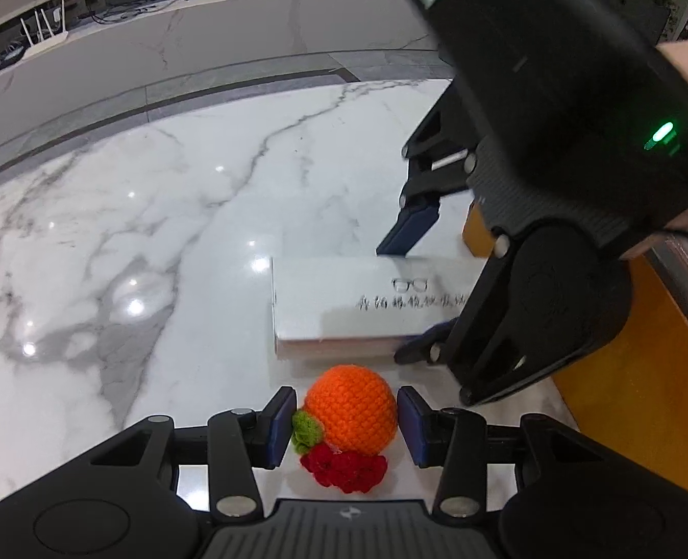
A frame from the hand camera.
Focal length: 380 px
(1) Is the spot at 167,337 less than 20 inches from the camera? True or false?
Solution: true
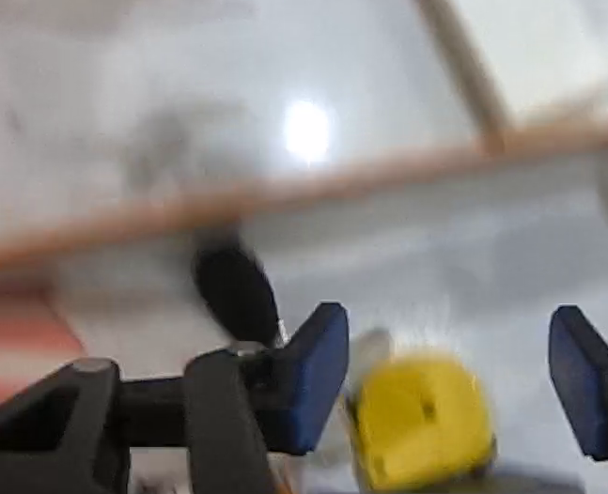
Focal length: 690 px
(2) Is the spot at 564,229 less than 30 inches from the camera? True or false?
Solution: true
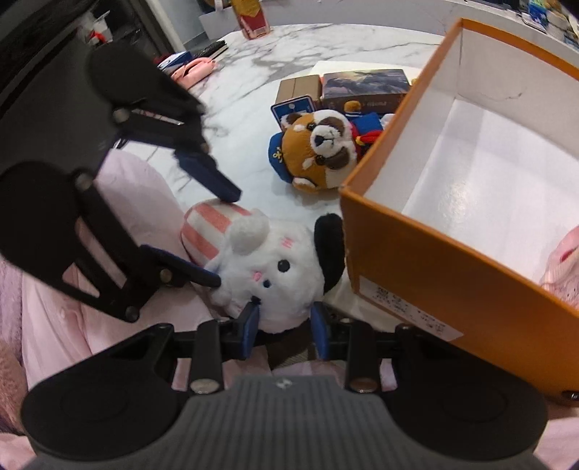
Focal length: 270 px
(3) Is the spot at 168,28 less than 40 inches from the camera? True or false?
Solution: false
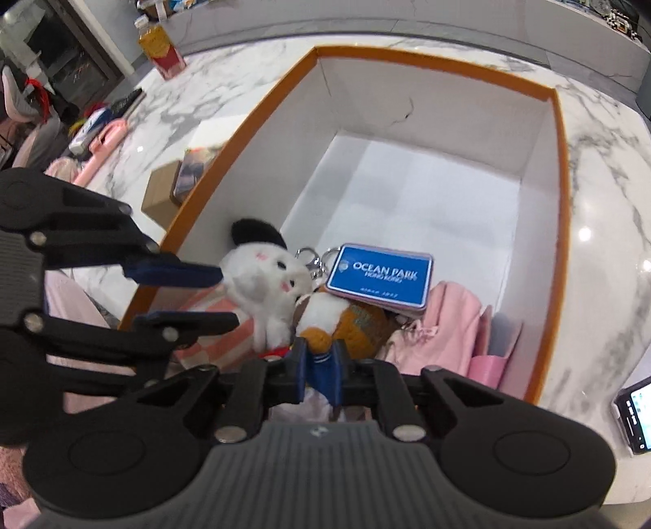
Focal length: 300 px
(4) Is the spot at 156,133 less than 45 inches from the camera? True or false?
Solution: true
